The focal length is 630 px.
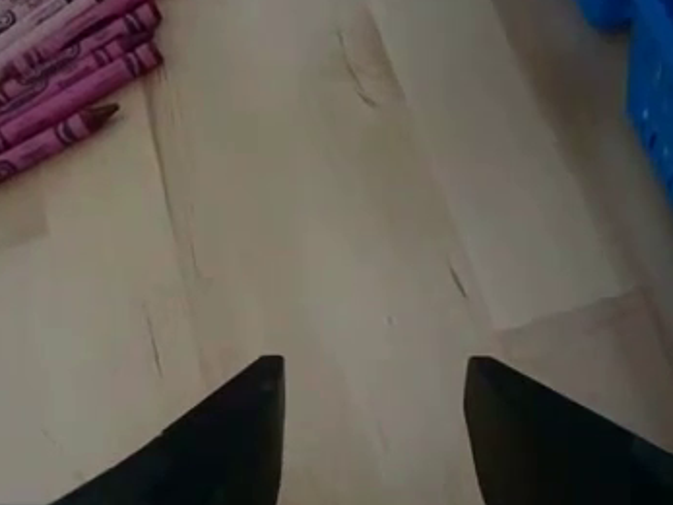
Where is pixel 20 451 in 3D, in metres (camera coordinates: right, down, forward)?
(-0.103, 0.065, 0.199)

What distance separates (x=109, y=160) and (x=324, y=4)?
101 mm

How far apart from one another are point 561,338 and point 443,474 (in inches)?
2.09

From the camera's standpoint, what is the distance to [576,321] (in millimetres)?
187

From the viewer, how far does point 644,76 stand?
176 millimetres

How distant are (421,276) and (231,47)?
0.118 m

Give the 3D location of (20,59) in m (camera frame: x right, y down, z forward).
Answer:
(-0.128, -0.078, 0.254)

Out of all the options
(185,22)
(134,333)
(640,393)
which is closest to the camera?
(640,393)

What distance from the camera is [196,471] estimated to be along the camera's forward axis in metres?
0.063

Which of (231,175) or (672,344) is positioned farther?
(231,175)

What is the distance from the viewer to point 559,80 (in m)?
0.217

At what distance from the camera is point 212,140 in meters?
0.230

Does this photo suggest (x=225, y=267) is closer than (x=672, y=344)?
No

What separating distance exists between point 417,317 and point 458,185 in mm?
47

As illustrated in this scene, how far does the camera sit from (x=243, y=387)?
8.9cm

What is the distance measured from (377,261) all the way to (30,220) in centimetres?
13.1

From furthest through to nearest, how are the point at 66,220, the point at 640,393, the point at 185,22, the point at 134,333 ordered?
the point at 185,22, the point at 66,220, the point at 134,333, the point at 640,393

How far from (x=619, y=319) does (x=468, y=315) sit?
4.4 cm

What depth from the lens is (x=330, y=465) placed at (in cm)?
18.3

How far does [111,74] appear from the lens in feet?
0.793

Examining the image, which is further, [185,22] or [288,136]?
[185,22]

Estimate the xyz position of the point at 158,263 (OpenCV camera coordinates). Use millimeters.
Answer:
(-62, 4, 216)

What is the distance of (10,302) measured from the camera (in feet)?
0.721
